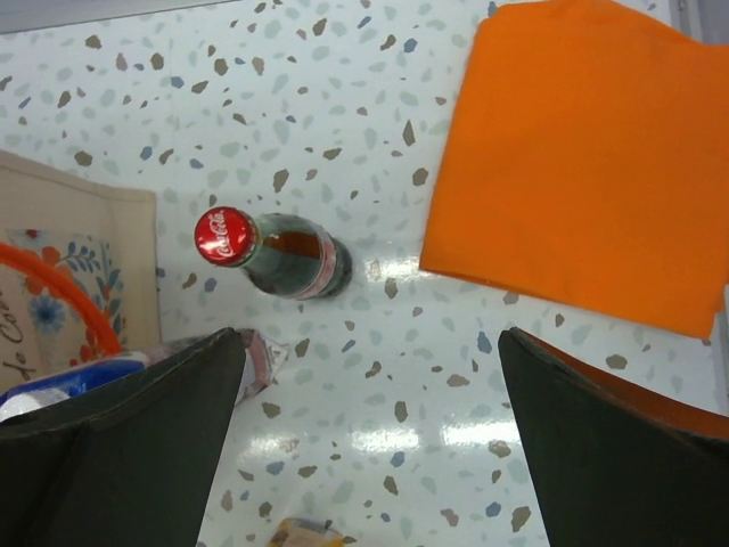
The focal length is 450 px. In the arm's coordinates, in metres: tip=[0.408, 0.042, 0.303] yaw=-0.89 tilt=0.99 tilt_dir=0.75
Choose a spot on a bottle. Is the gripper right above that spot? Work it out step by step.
Bottle: pixel (289, 256)
Spot straight below the gripper: (400, 331)
Offset right in the image: about -0.057 m
Offset up in the image: about 0.044 m
Image right, in the arm's axes = (cos(yaw), sin(yaw)) = (cos(-0.89), sin(-0.89)) = (0.629, -0.777)
Image up, in the arm's axes = (-sin(yaw), cos(yaw)) = (0.777, 0.629)
Move = offset right * image right + offset up * image up = -0.057 * (0.629, -0.777) + 0.044 * (0.777, 0.629) = (-0.002, 0.072) m
Target = tip + move = (0.408, 0.042) + (-0.002, 0.072) = (0.406, 0.114) m
Distance to move = sqrt((-0.002)^2 + 0.072^2) = 0.072 m
Lined up (within 0.02 m)? 0.072 >= 0.02, so no
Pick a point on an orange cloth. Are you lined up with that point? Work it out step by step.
Orange cloth: pixel (581, 196)
Spot straight below the gripper: (400, 331)
Offset right in the image: about 0.163 m
Offset up in the image: about 0.120 m
Image right, in the arm's axes = (cos(yaw), sin(yaw)) = (cos(-0.89), sin(-0.89)) = (0.629, -0.777)
Image up, in the arm's axes = (-sin(yaw), cos(yaw)) = (0.777, 0.629)
Move = offset right * image right + offset up * image up = 0.163 * (0.629, -0.777) + 0.120 * (0.777, 0.629) = (0.196, -0.051) m
Target = tip + move = (0.408, 0.042) + (0.196, -0.051) = (0.604, -0.009) m
Distance to move = sqrt(0.196^2 + (-0.051)^2) = 0.203 m
Lined up (within 0.02 m)? 0.203 >= 0.02, so no
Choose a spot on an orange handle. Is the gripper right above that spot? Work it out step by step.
Orange handle: pixel (26, 262)
Spot straight below the gripper: (400, 331)
Offset right in the image: about -0.226 m
Offset up in the image: about 0.042 m
Image right, in the arm's axes = (cos(yaw), sin(yaw)) = (cos(-0.89), sin(-0.89)) = (0.629, -0.777)
Image up, in the arm's axes = (-sin(yaw), cos(yaw)) = (0.777, 0.629)
Move = offset right * image right + offset up * image up = -0.226 * (0.629, -0.777) + 0.042 * (0.777, 0.629) = (-0.110, 0.202) m
Target = tip + move = (0.408, 0.042) + (-0.110, 0.202) = (0.298, 0.244) m
Distance to move = sqrt((-0.110)^2 + 0.202^2) = 0.230 m
Lined up (within 0.02 m)? 0.230 >= 0.02, so no
